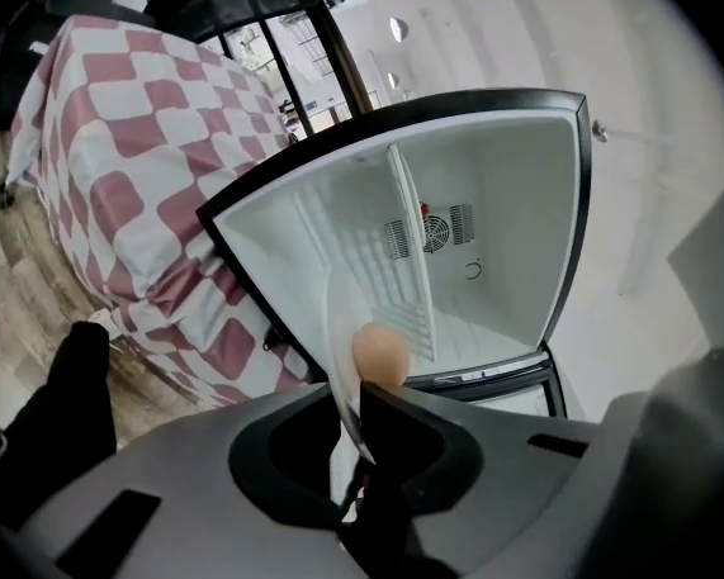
For this image, determine the depth of the spot at pixel (486, 255). Give it in m.
0.397 metres
depth of the spot at pixel (448, 264)
Give it in m.
0.424 metres
Let me know how far beyond the spot at pixel (185, 317) the spot at pixel (386, 208) sits along the viewing direction. Give it in m.
0.193 metres
Tell me the distance from the viewpoint to the spot at pixel (403, 231). Give it in m.
0.391 metres
i need the depth for the spot at pixel (211, 319)
Give it in m.
0.203 metres
At what distance from the camera does the spot at pixel (299, 337) appear (m)?
0.303 metres
What is the distance between the spot at pixel (211, 319) and the spot at pixel (486, 255), measured point to point (m)?
0.529 metres
